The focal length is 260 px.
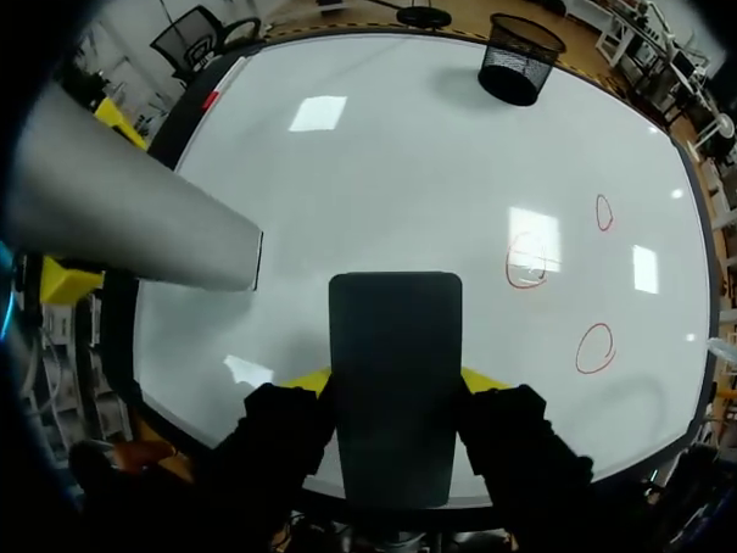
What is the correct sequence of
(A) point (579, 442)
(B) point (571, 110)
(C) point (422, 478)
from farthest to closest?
(B) point (571, 110)
(A) point (579, 442)
(C) point (422, 478)

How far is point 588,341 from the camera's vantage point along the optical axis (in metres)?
0.166

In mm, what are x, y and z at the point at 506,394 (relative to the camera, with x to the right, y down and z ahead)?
(49, 43, 77)

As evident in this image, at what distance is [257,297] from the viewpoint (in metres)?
0.209

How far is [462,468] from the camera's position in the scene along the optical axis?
0.164 meters

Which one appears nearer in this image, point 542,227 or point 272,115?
point 542,227

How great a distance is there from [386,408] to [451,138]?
0.238 meters

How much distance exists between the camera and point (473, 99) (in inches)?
8.83

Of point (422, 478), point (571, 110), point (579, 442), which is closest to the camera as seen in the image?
point (422, 478)

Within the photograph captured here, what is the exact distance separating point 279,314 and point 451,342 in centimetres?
15.7

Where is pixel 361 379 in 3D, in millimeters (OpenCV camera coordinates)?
(-3, 38, 89)

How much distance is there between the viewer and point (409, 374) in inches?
3.44

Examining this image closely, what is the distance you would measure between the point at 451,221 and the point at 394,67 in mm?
229

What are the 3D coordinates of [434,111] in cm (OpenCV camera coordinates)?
(6.6, -17.6, 22.5)

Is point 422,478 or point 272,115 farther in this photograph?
point 272,115

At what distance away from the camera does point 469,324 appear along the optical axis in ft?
0.609

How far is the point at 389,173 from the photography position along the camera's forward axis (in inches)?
8.51

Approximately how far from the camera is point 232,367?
20.2 centimetres

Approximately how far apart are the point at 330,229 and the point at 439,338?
5.92 inches

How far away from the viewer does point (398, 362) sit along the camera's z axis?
8.8 centimetres

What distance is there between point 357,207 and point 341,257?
45 mm

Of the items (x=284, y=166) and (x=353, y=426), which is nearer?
(x=353, y=426)

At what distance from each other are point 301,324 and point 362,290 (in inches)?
4.94
